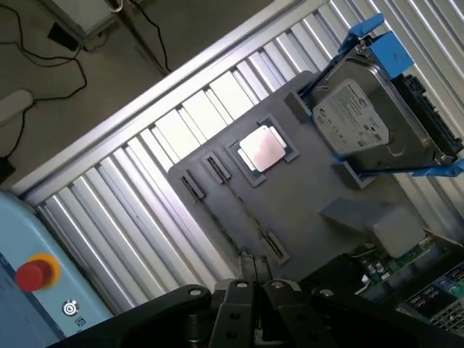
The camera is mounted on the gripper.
Would a gripper moving from the red push button seen at [32, 274] to the blue carrier need to go rightward in the frame?
yes

Which way could the red push button seen at [32, 274] slide in the image and risk hitting the blue carrier, left or right?
right

